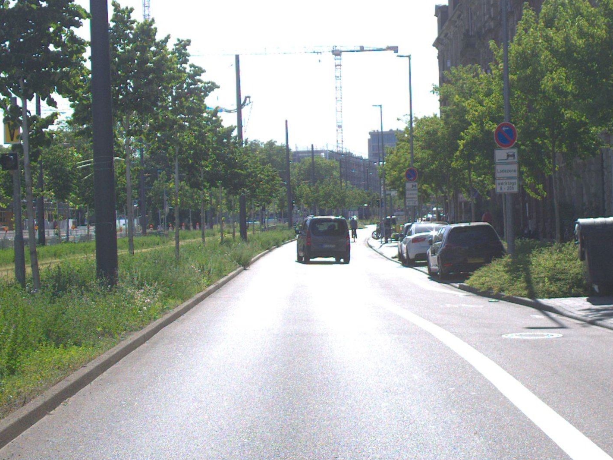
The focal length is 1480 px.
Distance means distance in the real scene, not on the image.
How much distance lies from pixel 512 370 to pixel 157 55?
1522cm

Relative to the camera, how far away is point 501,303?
28035 mm

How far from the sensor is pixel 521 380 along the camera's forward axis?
46.4 ft

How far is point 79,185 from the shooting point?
7830cm

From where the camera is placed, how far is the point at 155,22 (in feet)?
93.8

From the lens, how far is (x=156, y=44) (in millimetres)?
28647

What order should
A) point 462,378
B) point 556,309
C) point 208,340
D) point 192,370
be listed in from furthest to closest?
point 556,309, point 208,340, point 192,370, point 462,378

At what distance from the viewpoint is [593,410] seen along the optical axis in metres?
11.8

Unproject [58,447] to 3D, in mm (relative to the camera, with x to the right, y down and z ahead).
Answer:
(-1695, 1472, 10086)

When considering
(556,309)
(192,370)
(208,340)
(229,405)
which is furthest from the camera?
(556,309)

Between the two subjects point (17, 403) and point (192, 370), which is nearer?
point (17, 403)

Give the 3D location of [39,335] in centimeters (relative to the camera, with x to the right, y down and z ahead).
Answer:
(-254, 100, 1405)

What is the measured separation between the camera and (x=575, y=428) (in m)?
10.9

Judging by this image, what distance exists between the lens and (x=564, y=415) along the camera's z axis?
11.6 meters

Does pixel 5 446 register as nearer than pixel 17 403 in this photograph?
Yes

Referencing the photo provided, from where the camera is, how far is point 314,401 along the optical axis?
1262 cm

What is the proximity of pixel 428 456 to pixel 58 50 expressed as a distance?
10.7 meters

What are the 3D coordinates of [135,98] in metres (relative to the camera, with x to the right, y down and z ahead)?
(-3.25, -2.48, 28.14)

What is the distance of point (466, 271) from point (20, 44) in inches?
834

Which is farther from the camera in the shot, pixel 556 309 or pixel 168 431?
pixel 556 309

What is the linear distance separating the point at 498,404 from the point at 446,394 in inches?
32.0

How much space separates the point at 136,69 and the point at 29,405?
17.2 metres

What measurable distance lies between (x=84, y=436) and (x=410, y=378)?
4432mm
